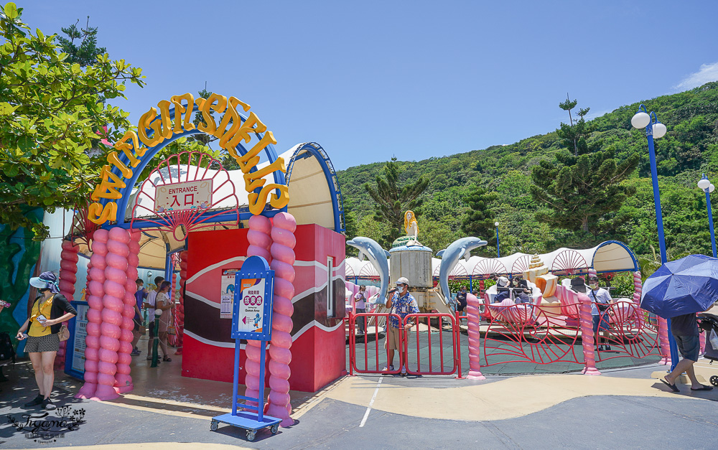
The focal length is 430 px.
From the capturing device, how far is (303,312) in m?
6.46

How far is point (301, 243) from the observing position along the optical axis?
257 inches

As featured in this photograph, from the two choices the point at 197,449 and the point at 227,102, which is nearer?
the point at 197,449

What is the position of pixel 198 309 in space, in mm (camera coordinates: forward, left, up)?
(7605, 2847, -1503)

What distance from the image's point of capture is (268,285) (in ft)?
15.7

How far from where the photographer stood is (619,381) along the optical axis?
6.86 metres

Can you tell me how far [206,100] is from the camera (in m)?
5.89

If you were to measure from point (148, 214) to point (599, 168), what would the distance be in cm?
2908

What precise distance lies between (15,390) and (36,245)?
4.66m

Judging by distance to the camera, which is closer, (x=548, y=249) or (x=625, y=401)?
(x=625, y=401)

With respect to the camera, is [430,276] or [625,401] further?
[430,276]

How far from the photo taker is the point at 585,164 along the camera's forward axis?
29312 millimetres

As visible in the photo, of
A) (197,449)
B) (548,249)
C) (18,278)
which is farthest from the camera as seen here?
(548,249)

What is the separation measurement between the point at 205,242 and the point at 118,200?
1.63 meters

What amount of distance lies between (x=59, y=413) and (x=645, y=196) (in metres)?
61.9

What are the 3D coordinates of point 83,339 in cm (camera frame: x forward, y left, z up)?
(720, 462, -192)

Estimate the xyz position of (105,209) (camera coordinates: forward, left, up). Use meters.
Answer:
(6.36, 3.75, 0.22)

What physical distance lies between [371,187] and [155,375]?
95.9ft

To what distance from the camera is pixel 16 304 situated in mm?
9430

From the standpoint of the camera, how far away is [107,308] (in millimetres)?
6176

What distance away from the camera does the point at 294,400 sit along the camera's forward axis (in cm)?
593

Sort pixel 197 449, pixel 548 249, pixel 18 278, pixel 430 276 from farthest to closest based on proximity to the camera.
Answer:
pixel 548 249
pixel 430 276
pixel 18 278
pixel 197 449

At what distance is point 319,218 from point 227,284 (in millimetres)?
2024
